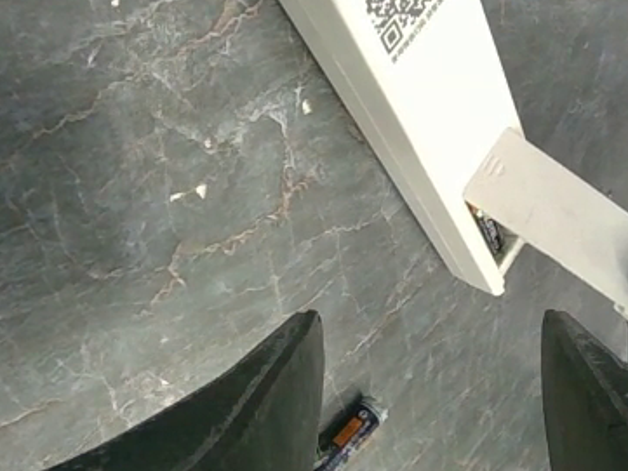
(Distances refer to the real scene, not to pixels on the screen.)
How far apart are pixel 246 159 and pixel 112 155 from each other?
0.105 feet

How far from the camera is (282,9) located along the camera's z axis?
0.155 meters

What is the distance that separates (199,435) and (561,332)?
2.48 inches

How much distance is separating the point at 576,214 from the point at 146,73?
0.119 metres

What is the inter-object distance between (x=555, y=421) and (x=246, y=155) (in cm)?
8.4

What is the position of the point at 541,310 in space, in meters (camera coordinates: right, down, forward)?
(0.106, 0.035, 0.339)

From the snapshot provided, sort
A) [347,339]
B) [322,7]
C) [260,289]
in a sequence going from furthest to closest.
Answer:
1. [347,339]
2. [260,289]
3. [322,7]

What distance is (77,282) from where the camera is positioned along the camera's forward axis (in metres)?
0.145

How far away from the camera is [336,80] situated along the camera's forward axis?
0.525 ft

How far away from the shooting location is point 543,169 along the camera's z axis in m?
0.198

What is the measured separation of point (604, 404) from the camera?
9.0 cm

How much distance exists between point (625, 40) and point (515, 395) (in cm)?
17.5

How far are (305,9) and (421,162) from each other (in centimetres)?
5.0

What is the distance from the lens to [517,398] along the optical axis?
0.360m

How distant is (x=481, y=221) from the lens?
212 mm

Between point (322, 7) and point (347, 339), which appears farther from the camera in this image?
point (347, 339)

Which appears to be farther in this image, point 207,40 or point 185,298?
point 185,298

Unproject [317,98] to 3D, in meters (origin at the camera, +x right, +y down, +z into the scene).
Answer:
(0.001, -0.031, 0.173)

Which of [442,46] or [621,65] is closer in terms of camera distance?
[442,46]

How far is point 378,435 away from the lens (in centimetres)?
26.2

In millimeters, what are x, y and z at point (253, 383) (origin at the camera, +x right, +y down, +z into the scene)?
(-8, 20, 106)

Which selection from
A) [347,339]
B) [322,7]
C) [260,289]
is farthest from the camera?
[347,339]

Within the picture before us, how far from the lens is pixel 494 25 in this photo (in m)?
0.215
